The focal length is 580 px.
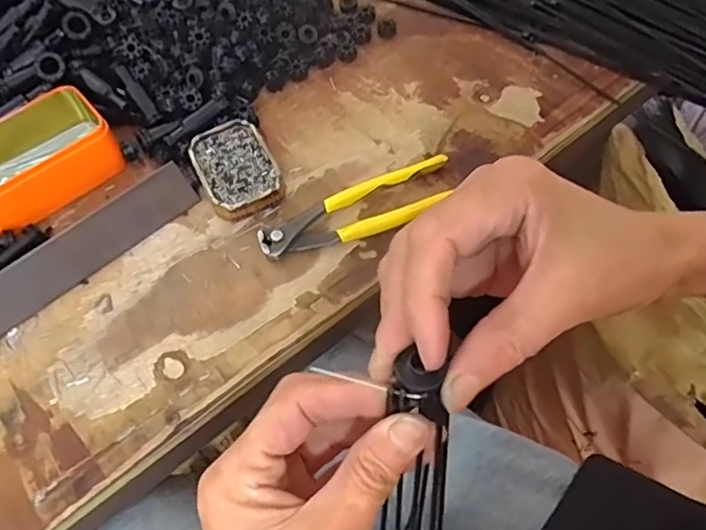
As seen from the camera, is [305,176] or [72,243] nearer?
[72,243]

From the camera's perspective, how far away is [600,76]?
0.516 metres

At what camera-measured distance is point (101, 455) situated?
38.0 centimetres

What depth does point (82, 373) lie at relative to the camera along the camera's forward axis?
1.351ft

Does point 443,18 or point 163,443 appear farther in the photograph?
point 443,18

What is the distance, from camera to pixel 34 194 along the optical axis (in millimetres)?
466

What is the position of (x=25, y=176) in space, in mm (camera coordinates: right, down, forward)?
(-260, -70, 461)

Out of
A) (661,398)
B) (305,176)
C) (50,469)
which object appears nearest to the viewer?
(50,469)

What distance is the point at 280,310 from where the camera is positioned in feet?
1.409

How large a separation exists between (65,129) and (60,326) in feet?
0.613

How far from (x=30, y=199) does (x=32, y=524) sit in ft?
0.802

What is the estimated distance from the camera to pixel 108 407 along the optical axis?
39.7cm

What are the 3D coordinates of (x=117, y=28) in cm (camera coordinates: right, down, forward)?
(-22.0, -22.1, 54.2)

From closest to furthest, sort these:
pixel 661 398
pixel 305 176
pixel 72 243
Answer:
pixel 72 243
pixel 305 176
pixel 661 398

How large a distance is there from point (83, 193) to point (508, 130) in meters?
0.364

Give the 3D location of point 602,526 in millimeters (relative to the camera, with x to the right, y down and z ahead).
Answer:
(189, 198, 439)

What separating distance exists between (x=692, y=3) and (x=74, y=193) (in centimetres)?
54.8

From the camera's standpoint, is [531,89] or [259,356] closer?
[259,356]

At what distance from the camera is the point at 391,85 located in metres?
0.533

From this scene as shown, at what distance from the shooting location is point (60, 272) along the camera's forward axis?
1.449 feet

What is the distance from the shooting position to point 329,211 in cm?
46.0

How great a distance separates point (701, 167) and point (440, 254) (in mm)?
529

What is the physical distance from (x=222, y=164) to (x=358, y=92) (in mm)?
144
